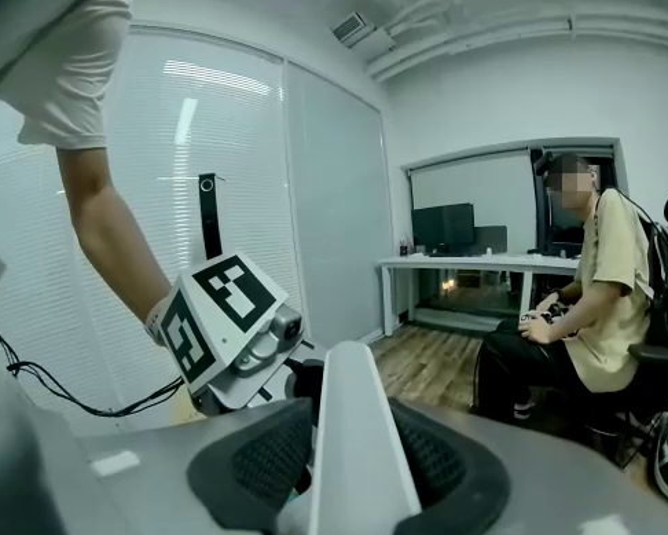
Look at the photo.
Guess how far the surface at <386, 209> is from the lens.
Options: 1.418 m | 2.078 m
2.078 m

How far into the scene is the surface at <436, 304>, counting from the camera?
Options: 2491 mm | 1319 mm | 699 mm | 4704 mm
2491 mm

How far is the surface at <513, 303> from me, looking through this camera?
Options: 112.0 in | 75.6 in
75.6 in

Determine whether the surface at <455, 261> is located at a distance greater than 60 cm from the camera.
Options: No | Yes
Yes

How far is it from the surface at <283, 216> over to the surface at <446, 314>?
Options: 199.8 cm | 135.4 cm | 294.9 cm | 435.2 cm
199.8 cm

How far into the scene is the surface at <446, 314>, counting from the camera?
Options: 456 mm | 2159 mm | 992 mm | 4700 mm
2159 mm

